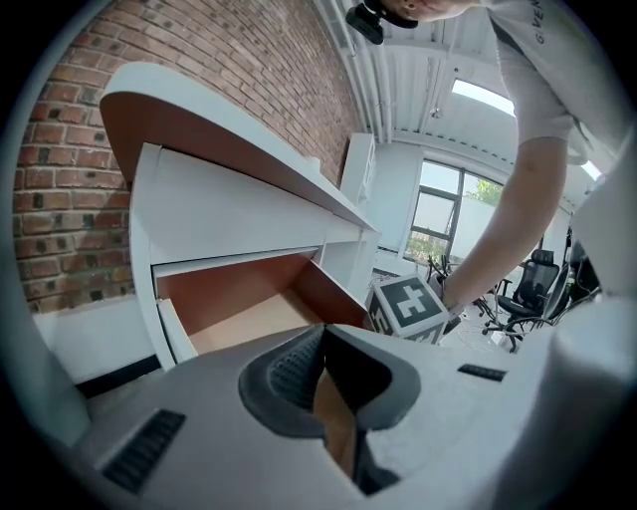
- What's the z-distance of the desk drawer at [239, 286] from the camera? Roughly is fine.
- 18 centimeters
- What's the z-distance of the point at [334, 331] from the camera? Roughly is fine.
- 9 centimeters
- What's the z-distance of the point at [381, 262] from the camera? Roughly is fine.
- 278 centimeters
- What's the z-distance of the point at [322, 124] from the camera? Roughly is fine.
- 107 centimeters
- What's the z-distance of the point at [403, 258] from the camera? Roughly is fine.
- 275 centimeters
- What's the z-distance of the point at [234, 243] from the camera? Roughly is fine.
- 13 centimeters
